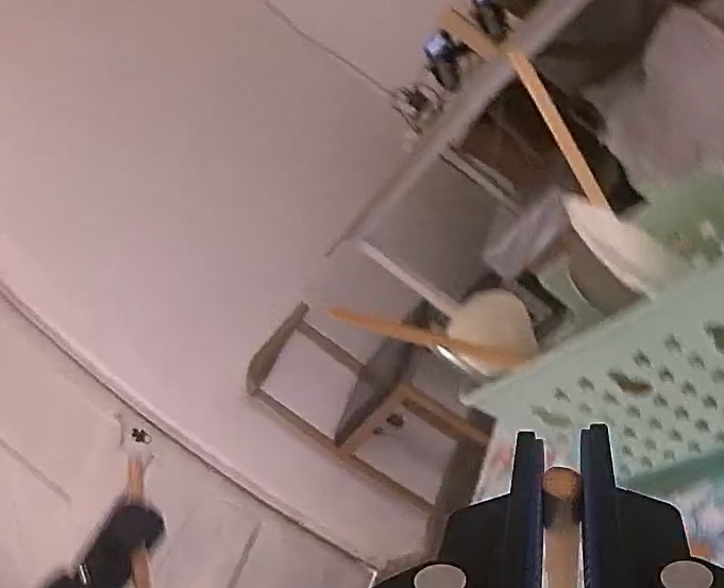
the point at (218, 101) / the mint green basket at (690, 369) distance	2.48 meters
the mint green basket at (690, 369) camera range	0.26 meters
the point at (128, 166) range from camera	2.20 meters
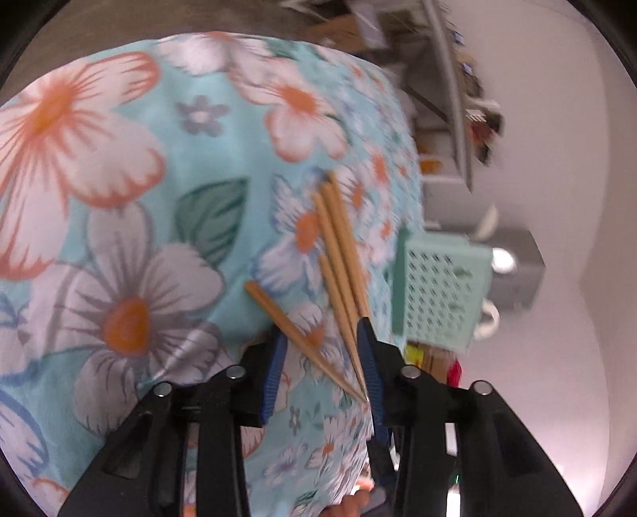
the basket at (438, 290) / the chopsticks at (339, 255) distance	0.24 meters
the chopsticks at (339, 255) camera range	0.15 meters
the point at (163, 323) range from camera	0.06 meters
